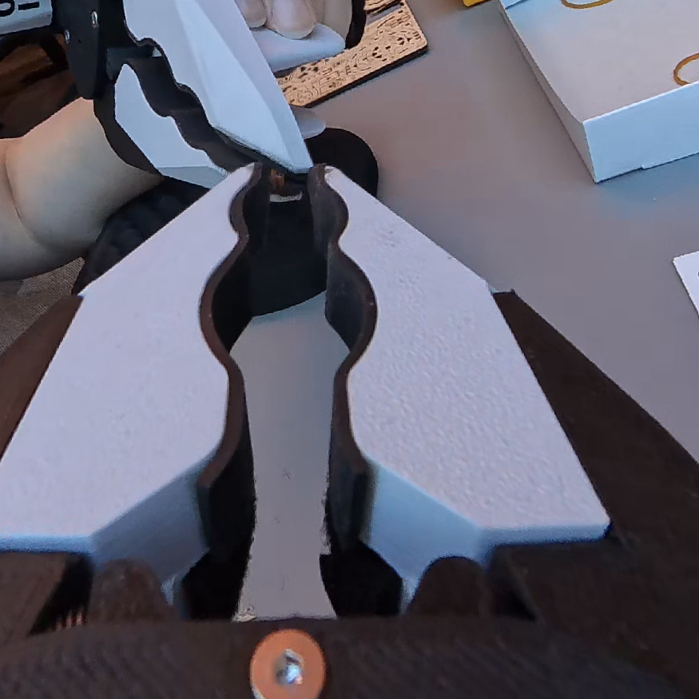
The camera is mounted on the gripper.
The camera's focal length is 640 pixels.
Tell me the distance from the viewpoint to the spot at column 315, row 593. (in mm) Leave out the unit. 225
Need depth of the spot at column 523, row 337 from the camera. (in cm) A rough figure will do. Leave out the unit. 9
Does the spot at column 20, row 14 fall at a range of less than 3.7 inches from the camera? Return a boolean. False
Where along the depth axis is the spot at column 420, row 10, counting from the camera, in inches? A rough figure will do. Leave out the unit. 17
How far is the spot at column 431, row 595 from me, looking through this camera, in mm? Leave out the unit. 65
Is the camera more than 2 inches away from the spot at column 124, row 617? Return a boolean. True
